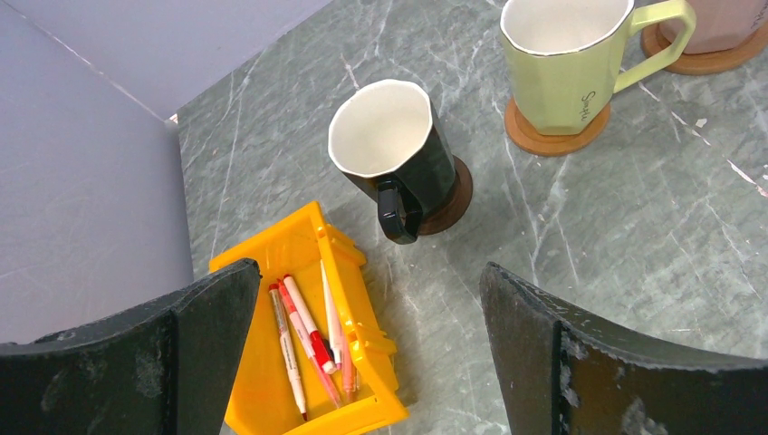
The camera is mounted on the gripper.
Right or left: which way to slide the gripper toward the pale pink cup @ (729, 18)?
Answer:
Right
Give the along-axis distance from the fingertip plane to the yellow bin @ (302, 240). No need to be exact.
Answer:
13 centimetres
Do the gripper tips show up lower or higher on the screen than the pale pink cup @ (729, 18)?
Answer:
Lower
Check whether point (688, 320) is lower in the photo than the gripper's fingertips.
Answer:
Yes
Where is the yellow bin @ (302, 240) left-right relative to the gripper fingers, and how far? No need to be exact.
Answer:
Left by 7 centimetres
